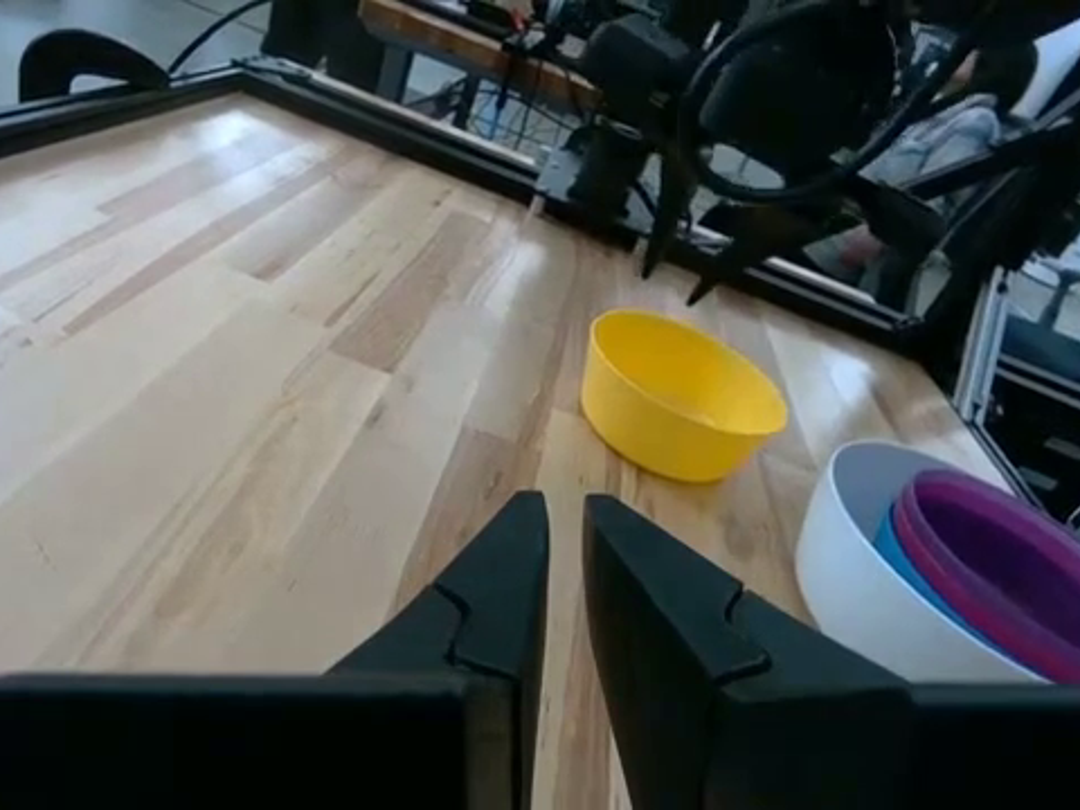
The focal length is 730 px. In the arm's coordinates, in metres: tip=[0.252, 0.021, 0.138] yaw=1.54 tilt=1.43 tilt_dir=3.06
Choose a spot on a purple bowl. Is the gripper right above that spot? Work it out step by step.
Purple bowl: pixel (1009, 565)
Going straight down, the gripper lands: below the picture
Error right in the picture ≈ 0.290 m
Error up in the picture ≈ 0.199 m
Picture right, in the arm's axes = (cos(yaw), sin(yaw)) = (cos(1.54), sin(1.54)) = (0.031, 1.000)
Picture up, in the arm's axes = (-sin(yaw), cos(yaw)) = (-1.000, 0.031)
Move = error right × picture right + error up × picture up = 0.290 × (0.031, 1.000) + 0.199 × (-1.000, 0.031) = (-0.190, 0.296) m
Goal = tip + move = (0.252, 0.021) + (-0.190, 0.296) = (0.062, 0.317) m
Length of the move = √((-0.190)² + 0.296²) = 0.352 m
Lined up (within 0.02 m)? 0.352 ≥ 0.02, so no
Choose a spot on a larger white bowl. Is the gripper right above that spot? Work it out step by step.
Larger white bowl: pixel (874, 615)
Going straight down, the gripper lands: below the picture
Error right in the picture ≈ 0.177 m
Error up in the picture ≈ 0.131 m
Picture right, in the arm's axes = (cos(yaw), sin(yaw)) = (cos(1.54), sin(1.54)) = (0.031, 1.000)
Picture up, in the arm's axes = (-sin(yaw), cos(yaw)) = (-1.000, 0.031)
Move = error right × picture right + error up × picture up = 0.177 × (0.031, 1.000) + 0.131 × (-1.000, 0.031) = (-0.126, 0.181) m
Goal = tip + move = (0.252, 0.021) + (-0.126, 0.181) = (0.126, 0.202) m
Length of the move = √((-0.126)² + 0.181²) = 0.221 m
Lined up (within 0.02 m)? 0.221 ≥ 0.02, so no
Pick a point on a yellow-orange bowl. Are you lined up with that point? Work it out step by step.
Yellow-orange bowl: pixel (664, 426)
Going straight down, the gripper lands: below the picture
Error right in the picture ≈ 0.107 m
Error up in the picture ≈ 0.241 m
Picture right, in the arm's axes = (cos(yaw), sin(yaw)) = (cos(1.54), sin(1.54)) = (0.031, 1.000)
Picture up, in the arm's axes = (-sin(yaw), cos(yaw)) = (-1.000, 0.031)
Move = error right × picture right + error up × picture up = 0.107 × (0.031, 1.000) + 0.241 × (-1.000, 0.031) = (-0.238, 0.114) m
Goal = tip + move = (0.252, 0.021) + (-0.238, 0.114) = (0.014, 0.135) m
Length of the move = √((-0.238)² + 0.114²) = 0.264 m
Lined up (within 0.02 m)? 0.264 ≥ 0.02, so no
